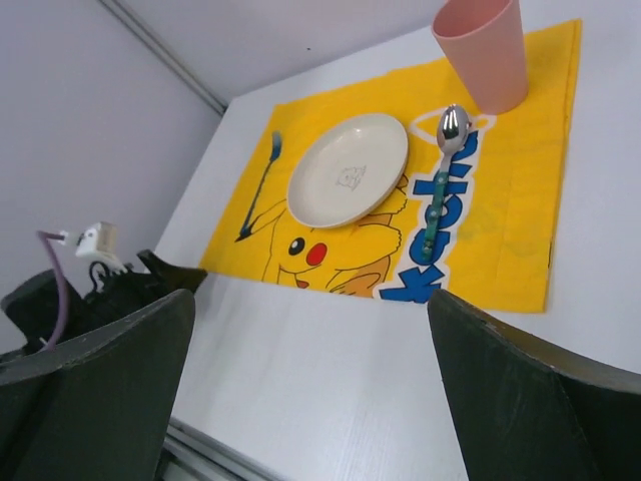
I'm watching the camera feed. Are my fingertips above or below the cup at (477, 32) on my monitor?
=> below
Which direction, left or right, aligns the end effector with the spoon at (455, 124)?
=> right
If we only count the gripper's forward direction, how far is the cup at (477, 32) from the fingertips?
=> 323 mm
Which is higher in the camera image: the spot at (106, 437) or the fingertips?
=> the fingertips
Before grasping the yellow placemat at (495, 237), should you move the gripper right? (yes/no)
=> yes
